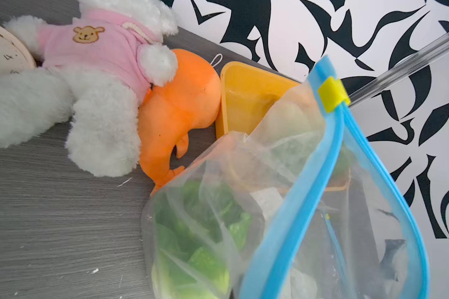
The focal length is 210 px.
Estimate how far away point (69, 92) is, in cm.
25.3
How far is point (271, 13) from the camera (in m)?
0.466
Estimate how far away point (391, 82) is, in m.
0.680
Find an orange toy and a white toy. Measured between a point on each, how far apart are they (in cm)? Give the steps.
Orange toy: pixel (180, 99), depth ≈ 31.2 cm
White toy: pixel (95, 96), depth ≈ 23.9 cm
Difference in the image plane ≈ 7.9 cm
Depth difference = 31.2 − 23.9 = 7.3 cm
Distance = √(difference in the image plane² + depth difference²) = √(7.9² + 7.3²) = 10.8 cm
